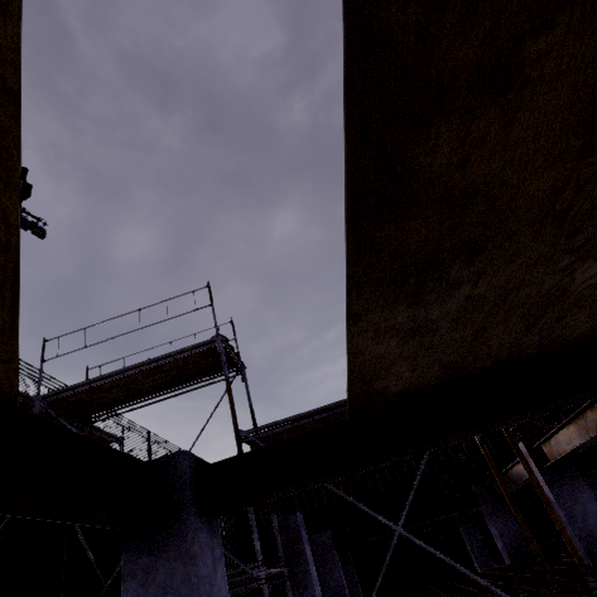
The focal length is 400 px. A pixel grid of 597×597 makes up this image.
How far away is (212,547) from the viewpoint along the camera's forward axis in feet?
10.7

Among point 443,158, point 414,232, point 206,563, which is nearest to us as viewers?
point 443,158

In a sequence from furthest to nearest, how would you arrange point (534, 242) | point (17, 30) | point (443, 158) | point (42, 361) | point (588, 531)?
1. point (42, 361)
2. point (588, 531)
3. point (534, 242)
4. point (443, 158)
5. point (17, 30)

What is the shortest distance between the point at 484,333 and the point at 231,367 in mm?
6917

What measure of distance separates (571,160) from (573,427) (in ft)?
19.8

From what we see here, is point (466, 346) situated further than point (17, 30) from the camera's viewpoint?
Yes

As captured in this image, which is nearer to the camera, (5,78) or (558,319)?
(5,78)

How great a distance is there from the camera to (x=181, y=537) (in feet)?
9.90

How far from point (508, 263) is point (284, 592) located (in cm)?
722

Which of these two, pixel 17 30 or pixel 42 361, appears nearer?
pixel 17 30

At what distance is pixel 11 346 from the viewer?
5.26ft

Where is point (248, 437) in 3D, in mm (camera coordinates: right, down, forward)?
(-883, 2430, 6897)

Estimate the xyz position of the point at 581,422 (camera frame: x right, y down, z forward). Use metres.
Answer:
(4.13, 1.82, 5.91)

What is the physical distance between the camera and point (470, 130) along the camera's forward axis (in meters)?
1.37

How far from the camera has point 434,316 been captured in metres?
2.34

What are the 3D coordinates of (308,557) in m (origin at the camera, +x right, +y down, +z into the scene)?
(0.18, 4.73, 7.13)

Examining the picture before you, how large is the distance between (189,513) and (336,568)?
1001 centimetres

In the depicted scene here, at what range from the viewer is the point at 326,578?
10879 mm

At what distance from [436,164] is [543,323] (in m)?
1.96

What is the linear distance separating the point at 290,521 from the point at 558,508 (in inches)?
184

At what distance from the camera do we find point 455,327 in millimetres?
2526

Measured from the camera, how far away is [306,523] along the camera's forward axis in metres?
20.4

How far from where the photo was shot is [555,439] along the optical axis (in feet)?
22.2
